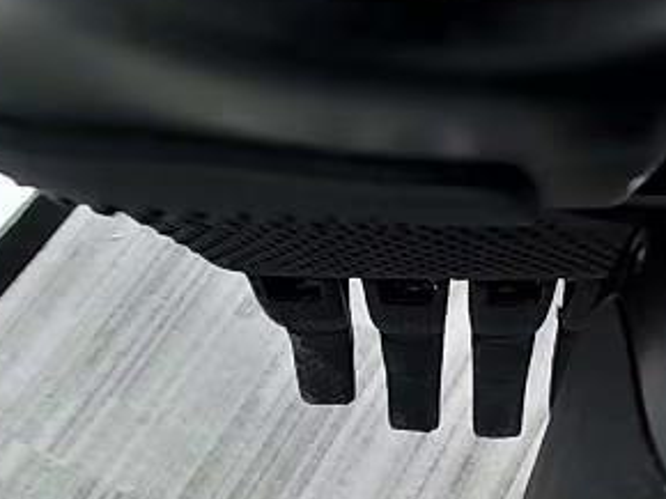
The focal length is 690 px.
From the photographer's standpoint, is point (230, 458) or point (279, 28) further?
point (230, 458)

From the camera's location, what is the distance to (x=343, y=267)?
3.87 inches

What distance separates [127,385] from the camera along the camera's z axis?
28.01 inches

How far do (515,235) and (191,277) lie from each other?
0.71 meters

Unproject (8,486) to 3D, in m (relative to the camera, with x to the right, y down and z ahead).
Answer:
(-0.291, 0.217, 0.675)

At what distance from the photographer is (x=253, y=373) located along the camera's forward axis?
0.69m

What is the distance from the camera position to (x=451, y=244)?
0.08 metres

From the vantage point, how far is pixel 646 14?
4.8 centimetres

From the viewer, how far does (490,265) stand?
89 mm

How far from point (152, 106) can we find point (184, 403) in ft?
2.18

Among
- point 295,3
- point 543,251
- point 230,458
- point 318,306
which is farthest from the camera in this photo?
point 230,458

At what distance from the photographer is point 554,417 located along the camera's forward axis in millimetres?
67

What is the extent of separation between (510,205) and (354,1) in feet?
0.07

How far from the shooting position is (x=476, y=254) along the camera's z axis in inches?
3.39

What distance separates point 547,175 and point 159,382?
688 mm

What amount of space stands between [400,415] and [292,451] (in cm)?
47.3

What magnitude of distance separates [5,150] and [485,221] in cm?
3.9

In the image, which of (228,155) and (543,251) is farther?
(543,251)

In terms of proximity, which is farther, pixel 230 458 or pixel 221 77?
pixel 230 458

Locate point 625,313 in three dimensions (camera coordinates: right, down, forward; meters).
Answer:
(0.026, 0.005, 0.059)

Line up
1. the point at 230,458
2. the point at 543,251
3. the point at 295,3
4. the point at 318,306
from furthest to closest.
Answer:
the point at 230,458 > the point at 318,306 > the point at 543,251 > the point at 295,3

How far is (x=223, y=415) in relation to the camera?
2.223 feet

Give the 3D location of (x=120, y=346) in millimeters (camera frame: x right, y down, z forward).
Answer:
(-204, 99, 736)
